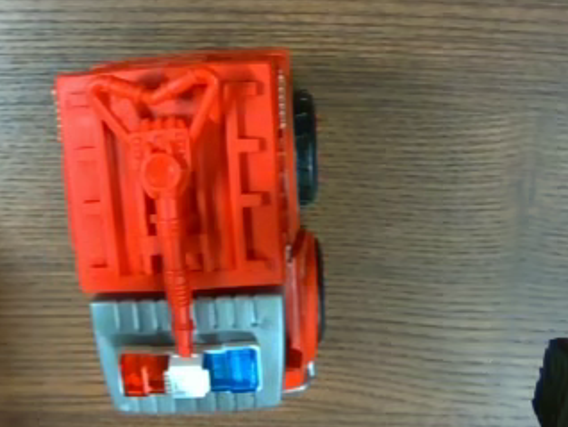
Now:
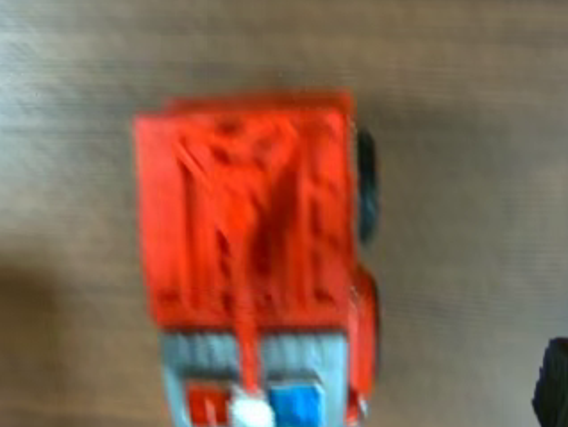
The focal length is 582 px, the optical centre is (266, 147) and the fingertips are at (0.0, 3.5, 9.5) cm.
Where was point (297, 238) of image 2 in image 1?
[227, 195]
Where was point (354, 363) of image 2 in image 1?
[293, 323]
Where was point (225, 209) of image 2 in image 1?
[150, 167]
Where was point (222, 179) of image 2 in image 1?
[145, 136]
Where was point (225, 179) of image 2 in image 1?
[149, 136]
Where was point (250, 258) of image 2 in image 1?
[179, 218]
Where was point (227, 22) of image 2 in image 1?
out of view
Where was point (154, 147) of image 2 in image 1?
[75, 105]
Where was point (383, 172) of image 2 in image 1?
[323, 132]
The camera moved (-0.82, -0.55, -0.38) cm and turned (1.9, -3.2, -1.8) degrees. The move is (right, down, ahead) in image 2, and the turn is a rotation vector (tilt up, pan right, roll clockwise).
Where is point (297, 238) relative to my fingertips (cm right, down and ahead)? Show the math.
Same point in image 1: (227, 195)
Lens distortion: small
Corrected for the turn = (227, 195) rotated by (-1.9, 3.2, 1.8) degrees = (258, 214)
Parallax in x = 258 - 297 = -39 px
Pixels from centre = 258 - 266 = -8 px
Depth = (focal length · move right - pixels from centre · move ahead) / parallax = (582 · (-0.82) - (-8) · (-0.38)) / (-39) = (-477.24 - 3.04) / (-39) = -480.28 / (-39) = 12.3 cm
Right of the camera = (x - centre x) · depth / focal length = (297 - 266) · 12.3 / 582 = 0.7 cm
Down from the camera = (y - centre y) · depth / focal length = (238 - 147) · 12.3 / 582 = 1.9 cm
Offset = (right, down, depth) - fingertips = (0.7, 1.9, 12.3) - (0.0, 3.5, 9.5) = (0.7, -1.6, 2.8) cm
Between the fingers? no
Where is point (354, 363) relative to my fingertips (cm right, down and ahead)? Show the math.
Same point in image 1: (293, 323)
Lens distortion: small
Corrected for the turn = (293, 323) rotated by (-1.9, 3.2, 1.8) degrees = (320, 346)
Parallax in x = 320 - 354 = -34 px
Pixels from centre = 320 - 266 = 54 px
Depth = (focal length · move right - pixels from centre · move ahead) / parallax = (582 · (-0.82) - 54 · (-0.38)) / (-34) = (-477.24 - (-20.52)) / (-34) = -456.72 / (-34) = 13.4 cm
Right of the camera = (x - centre x) · depth / focal length = (354 - 266) · 13.4 / 582 = 2.0 cm
Down from the camera = (y - centre y) · depth / focal length = (363 - 147) · 13.4 / 582 = 5.0 cm
Offset = (right, down, depth) - fingertips = (2.0, 5.0, 13.4) - (0.0, 3.5, 9.5) = (2.0, 1.5, 3.9) cm
Between the fingers? no
